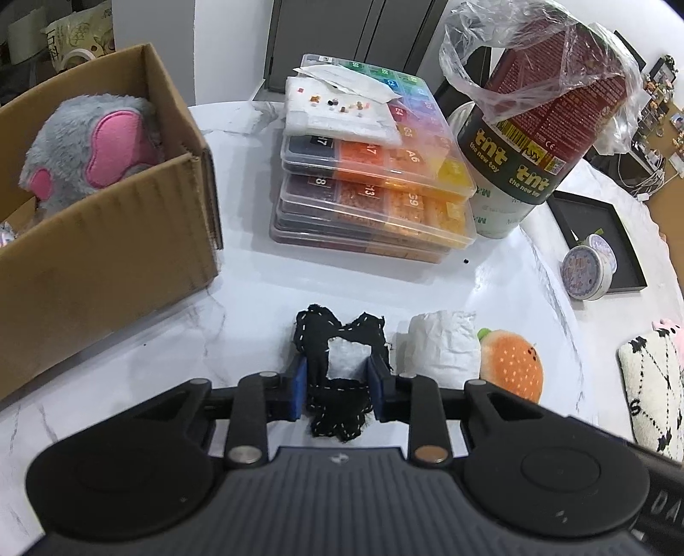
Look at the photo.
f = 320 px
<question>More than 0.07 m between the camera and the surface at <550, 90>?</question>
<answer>Yes.</answer>
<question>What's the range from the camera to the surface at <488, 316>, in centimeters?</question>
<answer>22.1 cm.</answer>
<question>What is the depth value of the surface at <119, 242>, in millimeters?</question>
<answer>98 mm.</answer>
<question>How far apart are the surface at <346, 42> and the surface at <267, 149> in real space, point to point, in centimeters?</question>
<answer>151.2 cm.</answer>
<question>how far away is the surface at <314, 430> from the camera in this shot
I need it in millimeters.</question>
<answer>144 mm.</answer>
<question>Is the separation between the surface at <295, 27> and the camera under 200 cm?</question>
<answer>Yes.</answer>
